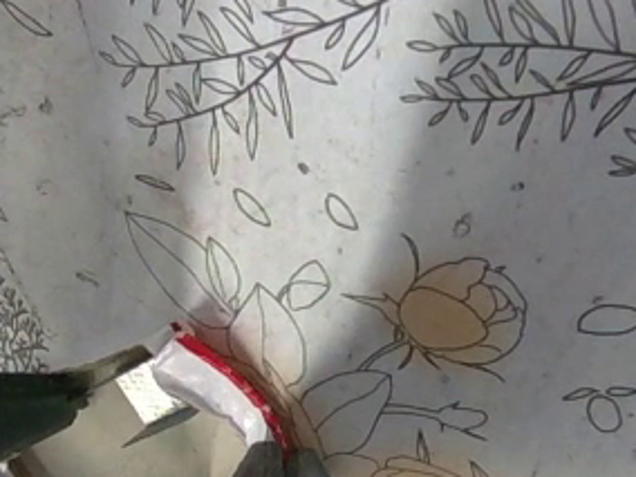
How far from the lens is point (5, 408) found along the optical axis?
156 mm

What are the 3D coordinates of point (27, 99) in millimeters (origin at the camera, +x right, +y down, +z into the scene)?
(-50, -23, 152)

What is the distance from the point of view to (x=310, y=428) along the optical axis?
0.145 m

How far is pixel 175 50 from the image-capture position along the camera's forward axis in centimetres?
13.2

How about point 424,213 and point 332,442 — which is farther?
point 332,442

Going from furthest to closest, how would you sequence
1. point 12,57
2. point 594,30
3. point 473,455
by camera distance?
point 12,57
point 473,455
point 594,30

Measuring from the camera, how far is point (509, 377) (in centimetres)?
12.2

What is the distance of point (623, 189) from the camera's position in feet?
0.347

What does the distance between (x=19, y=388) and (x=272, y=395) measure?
0.049m

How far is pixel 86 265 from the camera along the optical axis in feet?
0.522

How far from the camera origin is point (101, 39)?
0.139m

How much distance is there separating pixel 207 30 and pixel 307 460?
6.4cm

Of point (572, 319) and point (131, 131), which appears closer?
point (572, 319)

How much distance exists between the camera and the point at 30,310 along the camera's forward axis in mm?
173

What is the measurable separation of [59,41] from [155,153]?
2.4cm

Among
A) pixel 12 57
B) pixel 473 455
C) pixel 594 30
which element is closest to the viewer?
pixel 594 30

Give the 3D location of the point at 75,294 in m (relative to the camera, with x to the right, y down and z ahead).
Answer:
(-0.046, 0.011, 0.164)

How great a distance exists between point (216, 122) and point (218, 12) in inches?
0.62

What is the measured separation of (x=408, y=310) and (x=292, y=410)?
32 millimetres

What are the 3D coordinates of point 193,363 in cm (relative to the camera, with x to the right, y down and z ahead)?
(-2.1, 2.1, 14.6)

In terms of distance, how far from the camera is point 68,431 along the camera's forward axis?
180 mm

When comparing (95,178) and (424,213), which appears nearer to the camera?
(424,213)

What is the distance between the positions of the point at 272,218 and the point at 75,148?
1.57 inches
